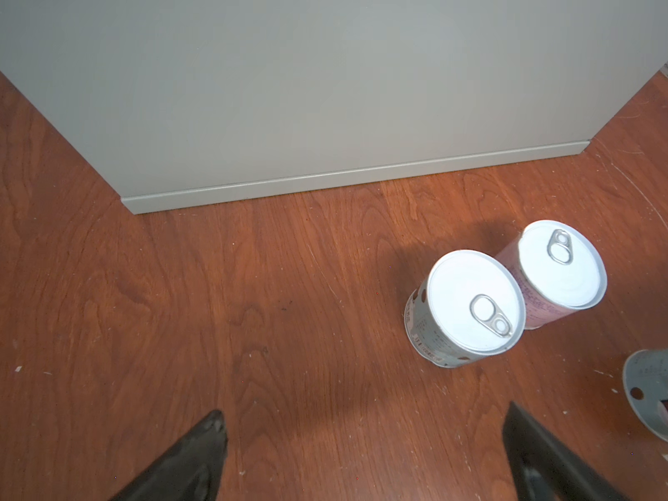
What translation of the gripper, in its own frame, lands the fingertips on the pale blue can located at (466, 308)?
Move the gripper 75 mm right, 32 mm down and 106 mm forward.
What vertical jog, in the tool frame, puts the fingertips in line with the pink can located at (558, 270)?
The TCP, moving up or down in the gripper's own frame to center on the pink can located at (558, 270), needs to go 21 mm down.
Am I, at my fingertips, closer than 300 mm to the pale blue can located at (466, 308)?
Yes.
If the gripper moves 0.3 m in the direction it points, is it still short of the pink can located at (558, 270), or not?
No.
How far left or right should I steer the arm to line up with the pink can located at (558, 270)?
158 mm right or so.
